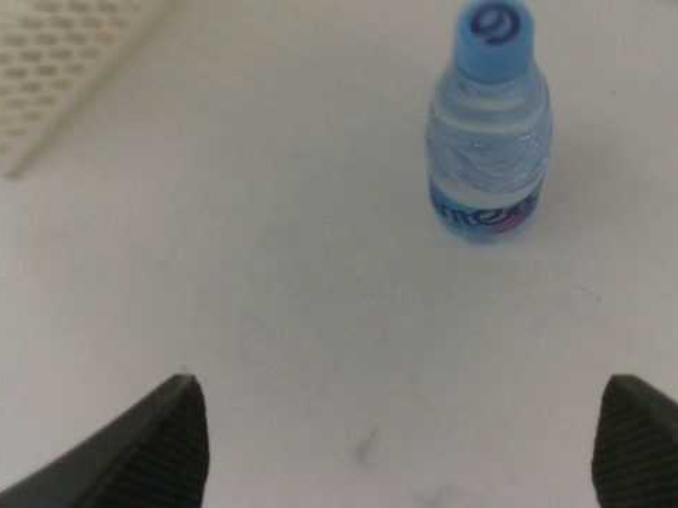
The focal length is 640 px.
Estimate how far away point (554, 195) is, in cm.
39.4
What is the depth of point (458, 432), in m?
0.354
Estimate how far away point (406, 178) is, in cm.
41.0
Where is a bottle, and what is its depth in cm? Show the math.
Location: (489, 134)
Opposite edges: (428, 119), (552, 119)
Apparent size = 552 - 428 = 124 px
Physical size ≈ 5.8 cm
Distance = focal length × physical size / apparent size = 640 × 5.8 / 124 = 29.9 cm
